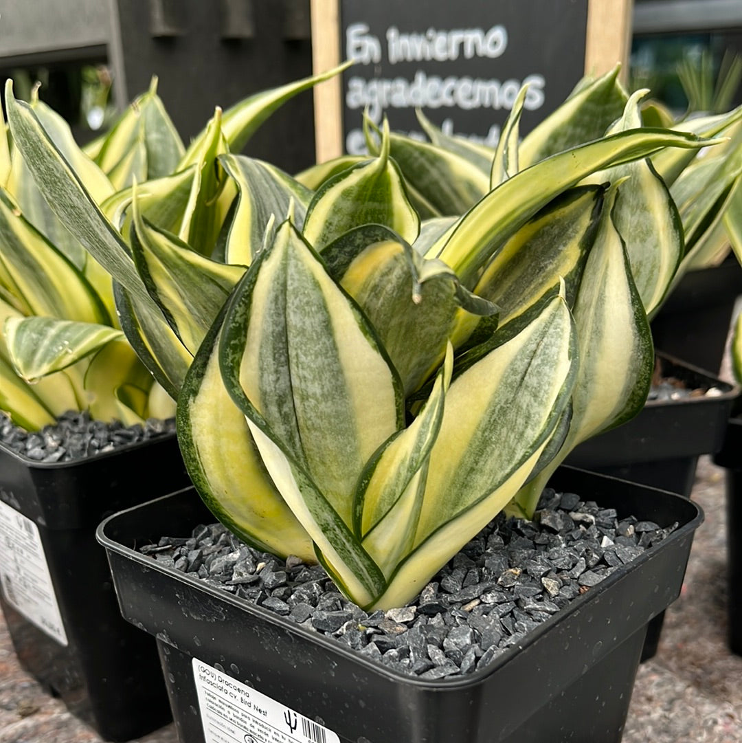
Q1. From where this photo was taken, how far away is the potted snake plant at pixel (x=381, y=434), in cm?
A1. 33 centimetres.

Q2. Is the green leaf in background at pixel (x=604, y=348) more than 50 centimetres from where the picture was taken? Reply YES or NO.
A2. NO.

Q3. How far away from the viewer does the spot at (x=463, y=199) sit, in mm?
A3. 441 millimetres.

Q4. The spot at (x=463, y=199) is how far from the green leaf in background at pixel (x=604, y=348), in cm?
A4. 12 centimetres.

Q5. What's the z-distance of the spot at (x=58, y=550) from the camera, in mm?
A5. 409 millimetres.

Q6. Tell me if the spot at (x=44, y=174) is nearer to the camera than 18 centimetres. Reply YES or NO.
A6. NO.

